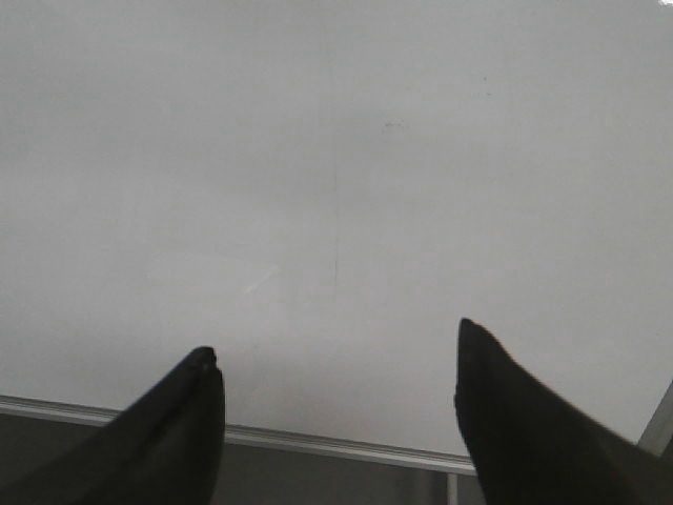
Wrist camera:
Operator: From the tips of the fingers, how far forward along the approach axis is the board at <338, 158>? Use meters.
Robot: Approx. 0.196 meters.
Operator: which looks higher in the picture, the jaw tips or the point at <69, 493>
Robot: The jaw tips.
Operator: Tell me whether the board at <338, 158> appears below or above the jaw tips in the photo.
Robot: Above.
